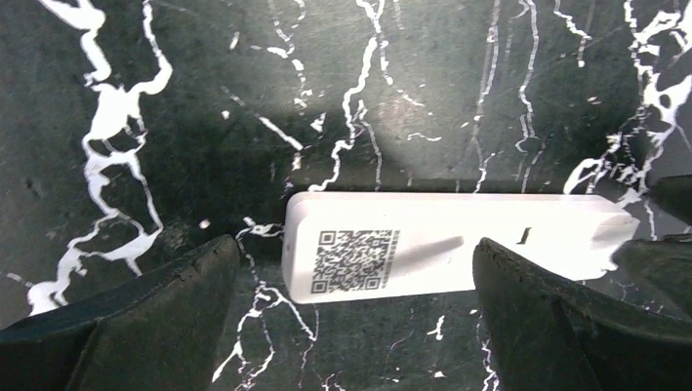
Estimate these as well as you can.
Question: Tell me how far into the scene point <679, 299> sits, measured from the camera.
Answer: That's 14.9 centimetres.

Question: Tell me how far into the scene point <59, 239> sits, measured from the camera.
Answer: That's 13.3 centimetres.

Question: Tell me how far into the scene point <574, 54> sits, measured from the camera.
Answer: That's 15.7 centimetres.

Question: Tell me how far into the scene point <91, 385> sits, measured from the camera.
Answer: That's 7.0 centimetres.

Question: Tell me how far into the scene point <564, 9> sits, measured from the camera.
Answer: That's 14.7 centimetres.

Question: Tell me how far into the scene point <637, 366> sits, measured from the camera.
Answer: That's 6.0 centimetres.

